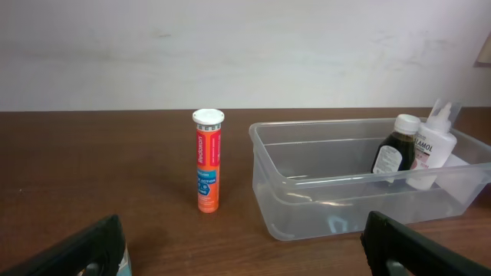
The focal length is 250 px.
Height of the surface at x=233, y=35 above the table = 176 mm.
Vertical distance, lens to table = 251 mm.
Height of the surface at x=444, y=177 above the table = 83 mm.
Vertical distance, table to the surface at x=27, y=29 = 169 mm.
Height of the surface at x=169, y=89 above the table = 50 mm.
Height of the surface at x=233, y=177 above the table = 0 mm.
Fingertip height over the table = 175 mm.
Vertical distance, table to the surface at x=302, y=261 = 0 mm.
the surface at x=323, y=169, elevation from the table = 17 mm.
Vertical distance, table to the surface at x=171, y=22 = 197 mm.
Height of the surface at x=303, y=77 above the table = 82 mm.
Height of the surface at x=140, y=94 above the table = 36 mm.
